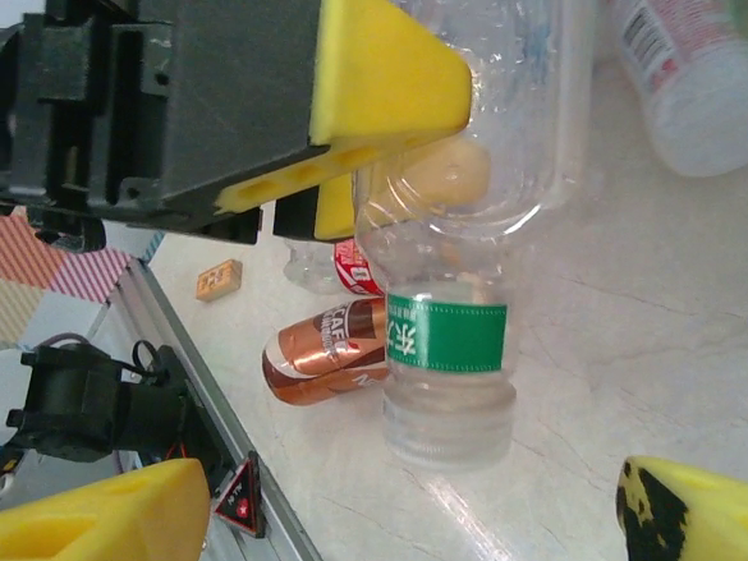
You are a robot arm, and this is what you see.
the brown bottle side relative to gripper (left/right):
Left
the brown bottle ahead of fingertips along the approach axis:
0.206 m
